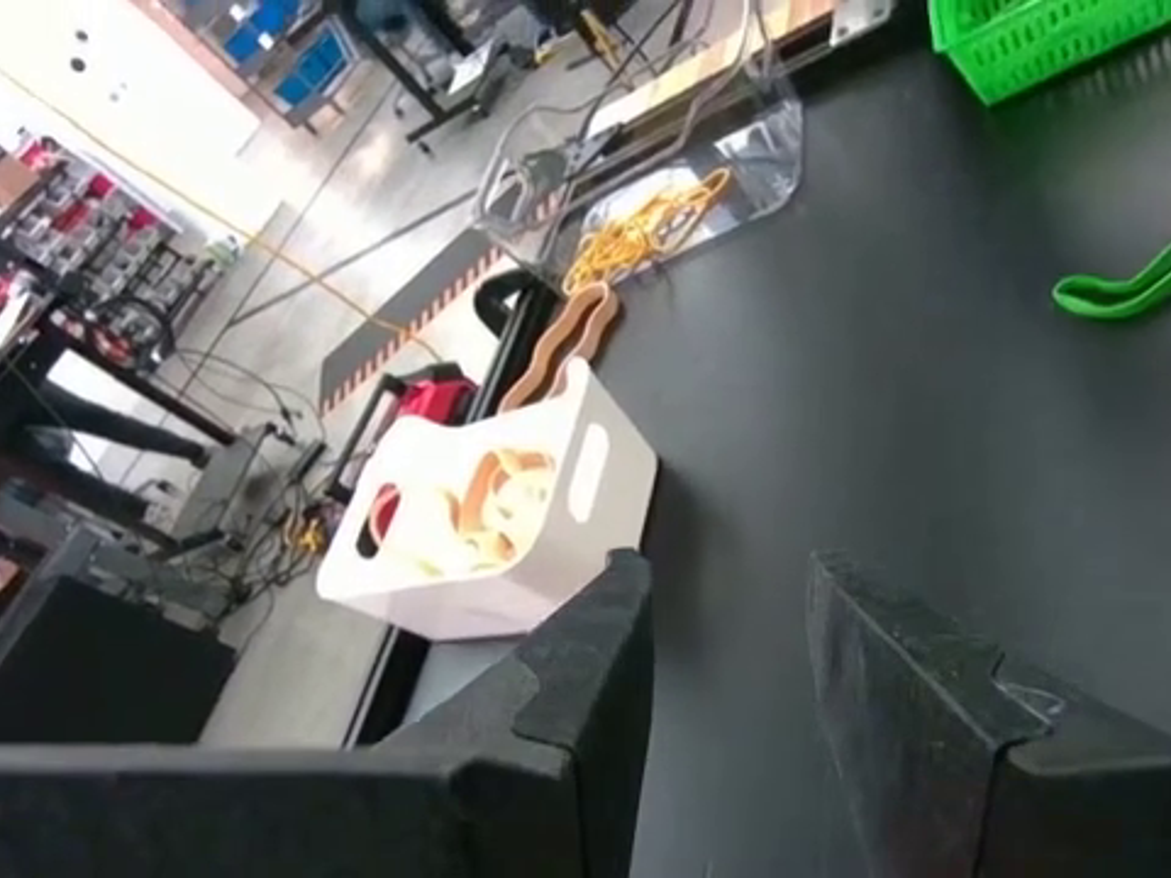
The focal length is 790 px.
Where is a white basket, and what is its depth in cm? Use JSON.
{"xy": [494, 601], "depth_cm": 42.7}
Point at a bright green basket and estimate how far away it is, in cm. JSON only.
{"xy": [1013, 40], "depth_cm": 45.8}
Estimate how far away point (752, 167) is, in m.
0.616
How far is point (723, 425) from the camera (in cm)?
47.5
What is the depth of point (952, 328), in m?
0.410
